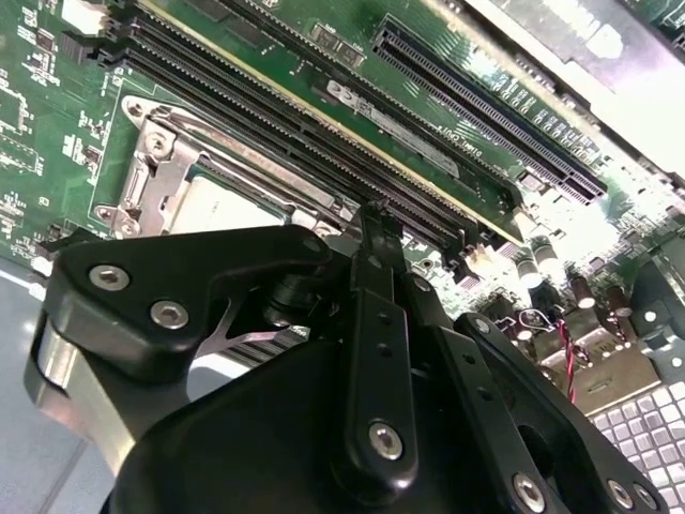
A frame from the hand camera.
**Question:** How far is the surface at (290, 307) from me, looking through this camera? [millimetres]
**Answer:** Roughly 110 mm from the viewpoint.

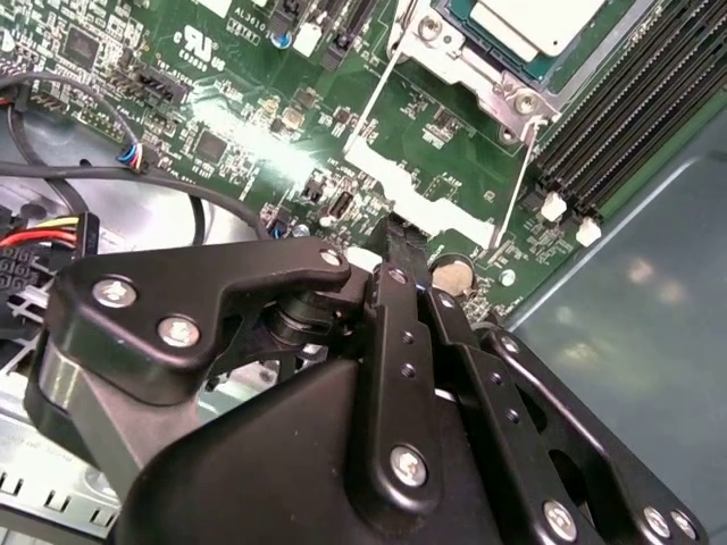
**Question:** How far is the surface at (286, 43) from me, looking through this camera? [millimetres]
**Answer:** Roughly 162 mm from the viewpoint.

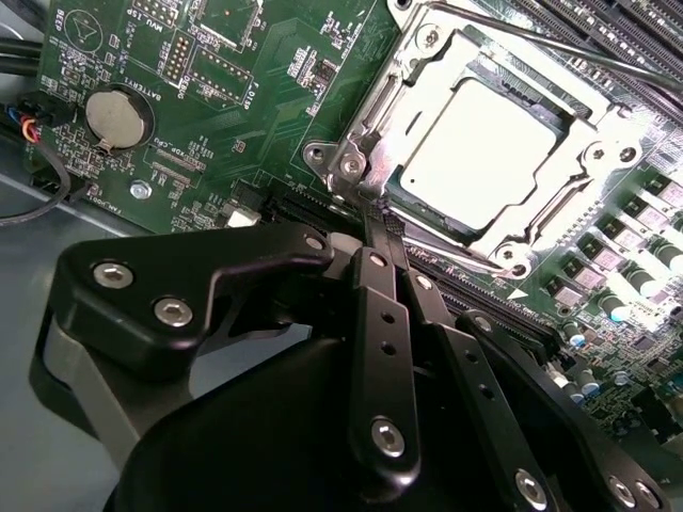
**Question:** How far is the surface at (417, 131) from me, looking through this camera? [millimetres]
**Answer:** Roughly 140 mm from the viewpoint.

